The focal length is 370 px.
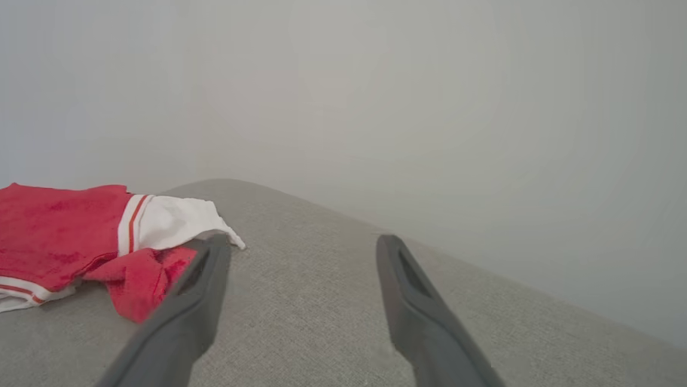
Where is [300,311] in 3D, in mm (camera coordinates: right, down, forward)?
(-33, 91, 290)

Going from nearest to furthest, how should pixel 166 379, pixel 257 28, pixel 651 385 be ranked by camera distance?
pixel 166 379 < pixel 651 385 < pixel 257 28

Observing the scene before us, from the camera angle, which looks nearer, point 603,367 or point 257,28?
point 603,367

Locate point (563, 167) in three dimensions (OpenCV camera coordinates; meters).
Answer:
(0.238, -0.028, 0.433)

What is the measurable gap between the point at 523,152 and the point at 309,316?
31.5cm

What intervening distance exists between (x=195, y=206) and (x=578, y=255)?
1.428ft

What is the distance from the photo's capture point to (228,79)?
69.6cm

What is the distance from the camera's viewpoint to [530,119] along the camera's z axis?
432mm

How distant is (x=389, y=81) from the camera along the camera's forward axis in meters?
0.51

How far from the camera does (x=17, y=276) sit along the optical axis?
0.917ft

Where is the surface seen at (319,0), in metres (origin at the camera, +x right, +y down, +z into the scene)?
(-0.034, -0.276, 0.520)

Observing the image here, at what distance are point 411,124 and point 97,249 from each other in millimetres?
398

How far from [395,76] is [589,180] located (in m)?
0.25

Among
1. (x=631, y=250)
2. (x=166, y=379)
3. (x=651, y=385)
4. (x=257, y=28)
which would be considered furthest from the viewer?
(x=257, y=28)

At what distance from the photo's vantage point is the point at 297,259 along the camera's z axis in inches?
13.81

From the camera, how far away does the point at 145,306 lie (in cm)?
26.1

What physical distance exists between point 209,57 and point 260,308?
588mm

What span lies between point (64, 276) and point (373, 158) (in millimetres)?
415

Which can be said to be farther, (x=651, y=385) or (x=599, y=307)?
(x=599, y=307)

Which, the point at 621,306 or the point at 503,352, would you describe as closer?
the point at 503,352

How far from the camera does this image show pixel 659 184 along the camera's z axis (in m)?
0.39

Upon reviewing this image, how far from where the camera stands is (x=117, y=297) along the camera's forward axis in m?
0.28

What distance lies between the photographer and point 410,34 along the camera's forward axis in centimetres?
46.9
